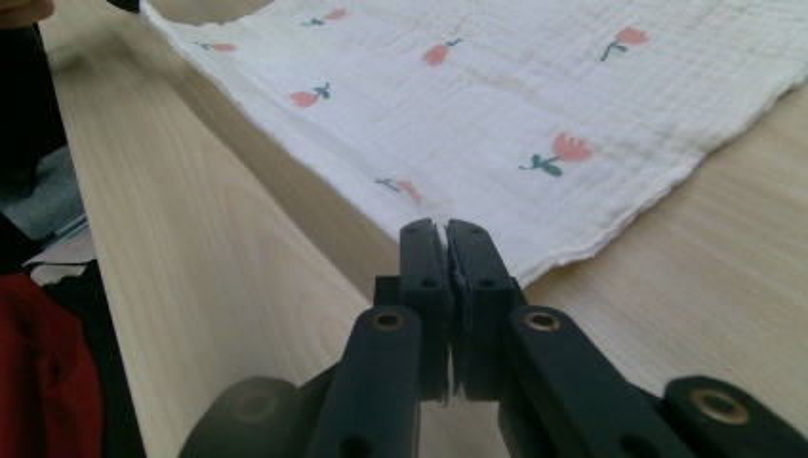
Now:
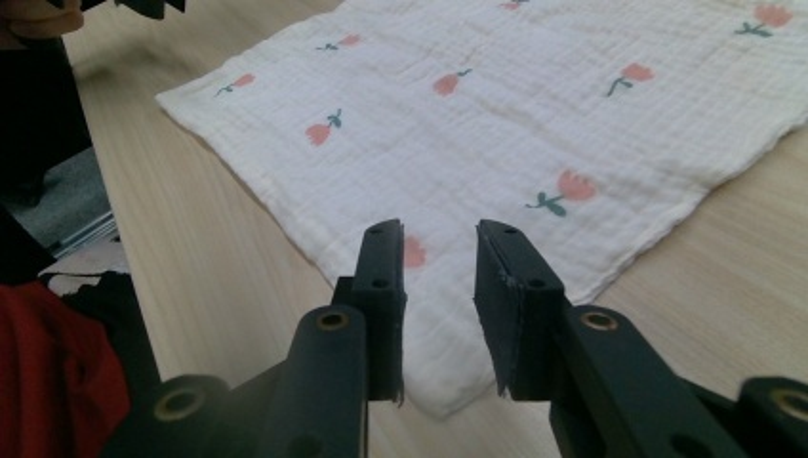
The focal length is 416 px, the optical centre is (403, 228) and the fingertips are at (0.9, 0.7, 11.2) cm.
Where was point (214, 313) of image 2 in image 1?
[183, 307]
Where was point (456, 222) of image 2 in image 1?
[448, 188]
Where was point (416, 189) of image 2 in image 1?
[407, 158]
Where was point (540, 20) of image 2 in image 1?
out of view
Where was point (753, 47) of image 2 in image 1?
[749, 6]
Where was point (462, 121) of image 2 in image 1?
[453, 91]
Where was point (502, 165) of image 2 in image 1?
[495, 132]
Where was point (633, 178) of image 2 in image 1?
[630, 140]
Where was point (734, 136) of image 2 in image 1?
[732, 97]
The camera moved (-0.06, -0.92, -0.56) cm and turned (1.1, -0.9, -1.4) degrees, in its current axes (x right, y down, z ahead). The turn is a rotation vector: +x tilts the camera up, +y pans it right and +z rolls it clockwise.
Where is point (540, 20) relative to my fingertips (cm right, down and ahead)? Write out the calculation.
In image 1: out of view, so can't triangulate
Depth by eye ≈ 25.9 cm
Right of the camera ≈ 8.6 cm
Down from the camera ≈ -13.1 cm
From the fingertips = (right, down, depth) − fingertips = (8.6, -13.1, 25.9) − (0.9, 0.7, 11.2) = (7.7, -13.8, 14.7) cm
Is that point where the fingertips would close? no
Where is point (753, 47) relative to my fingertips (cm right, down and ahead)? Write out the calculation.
In image 1: (749, 6)
Lens distortion: small
Corrected for the turn = (749, 6) rotated by (-1.1, 0.9, 1.4) degrees = (762, 22)
Disparity in y = 22 − 47 = -25 px
Pixels from centre = 22 − 228 = -206 px
Depth = (focal length × move down − pixels from centre × move ahead) / disparity = (416 × (-0.92) − (-206) × (-0.56)) / (-25) = (-382.72 − 115.36) / (-25) = -498.08 / (-25) = 19.9 cm
Right of the camera ≈ 16.9 cm
Down from the camera ≈ -8.8 cm
From the fingertips = (right, down, depth) − fingertips = (16.9, -8.8, 19.9) − (0.9, 0.7, 11.2) = (16.0, -9.5, 8.7) cm
Is that point where the fingertips would close? no
